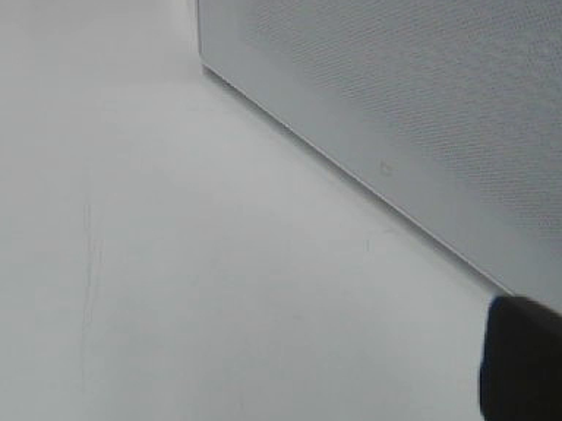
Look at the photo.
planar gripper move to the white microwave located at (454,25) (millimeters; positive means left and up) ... (-124, 21)
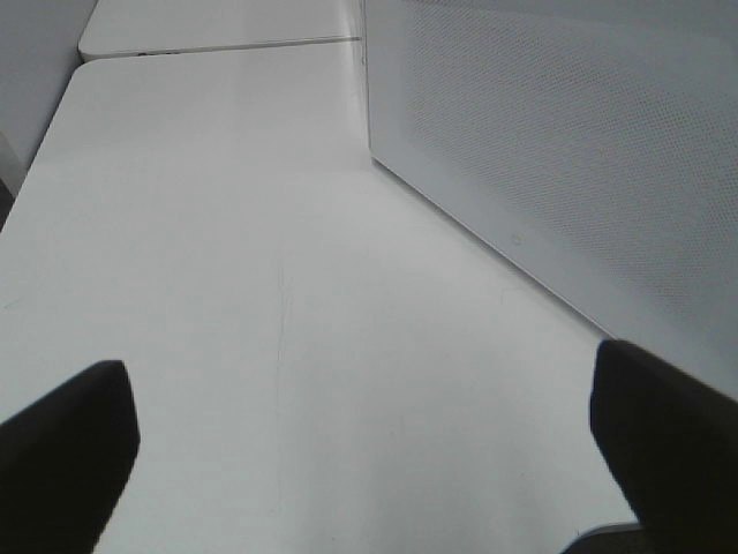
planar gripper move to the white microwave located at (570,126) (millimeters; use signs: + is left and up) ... (-124, 21)
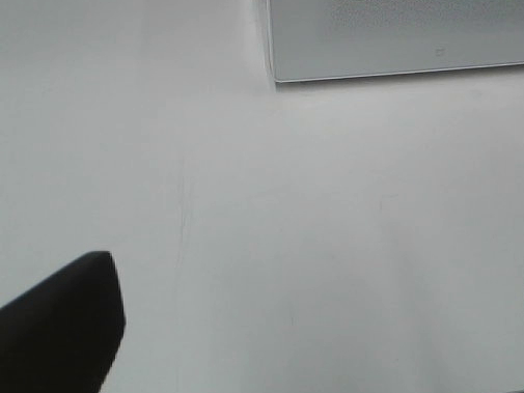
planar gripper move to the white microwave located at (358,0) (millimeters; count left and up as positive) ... (-32, 37)
